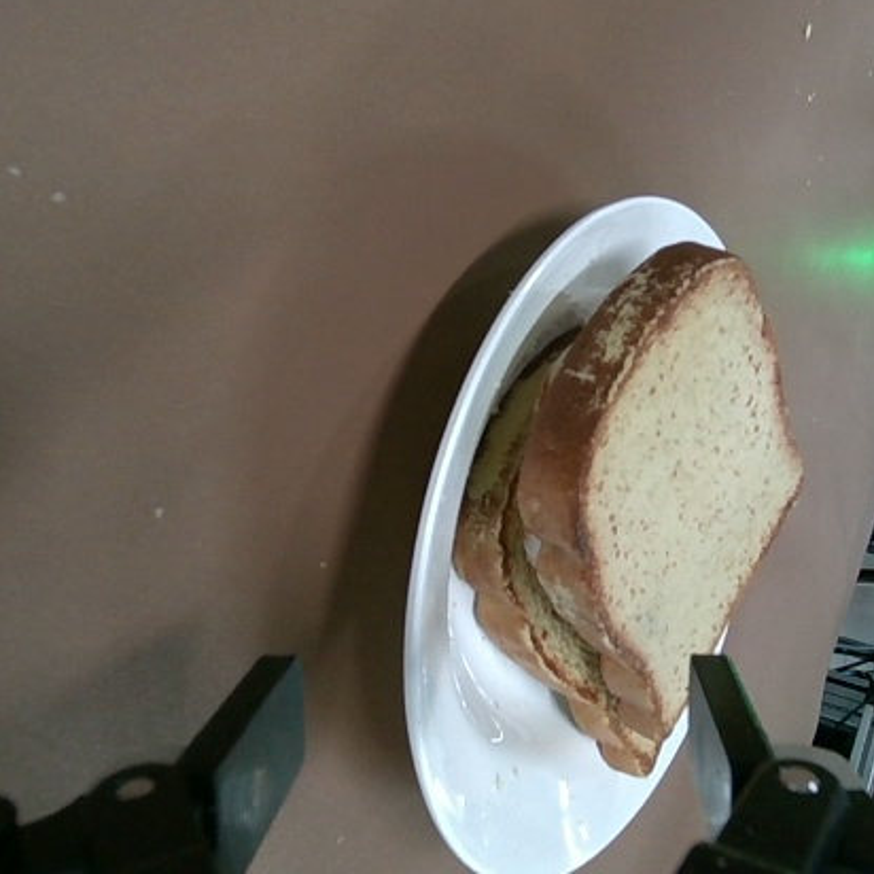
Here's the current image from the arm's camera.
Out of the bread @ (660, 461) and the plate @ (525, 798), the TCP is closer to the bread.
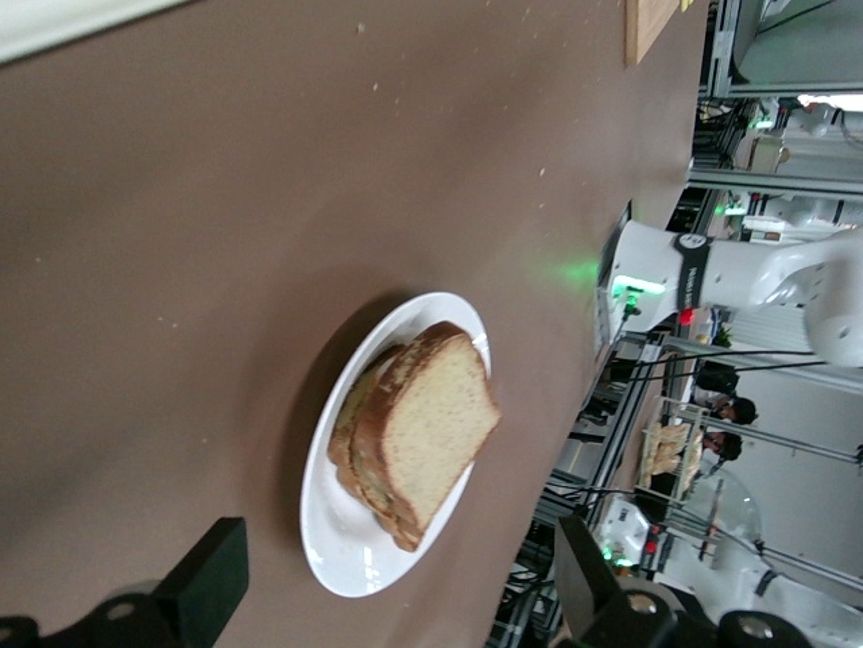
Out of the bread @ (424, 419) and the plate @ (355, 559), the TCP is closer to the bread.
